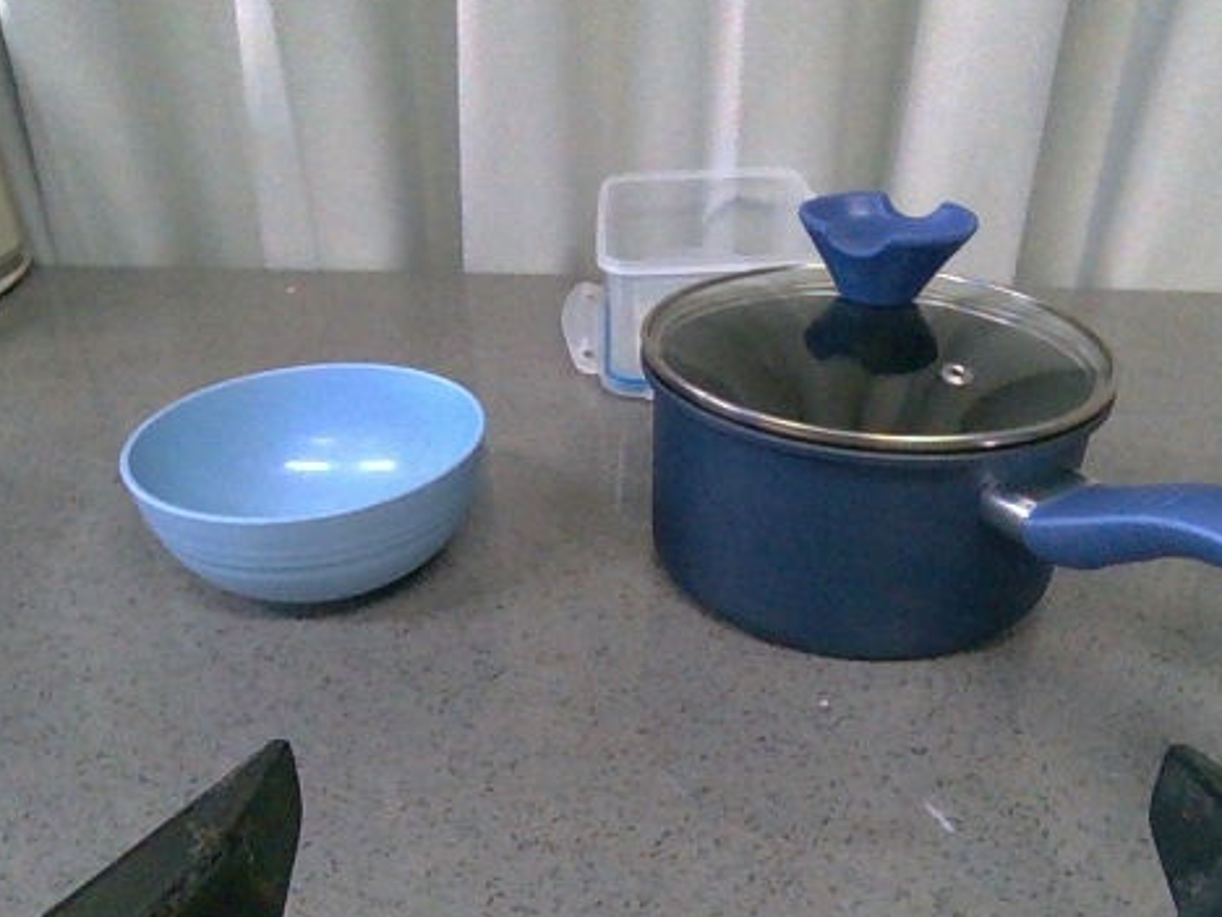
Of the two, the blue bowl at (298, 476) and the navy pot at (881, 487), the one nearest the camera is the navy pot.
The estimated width of the blue bowl at (298, 476) is 4.8 inches.
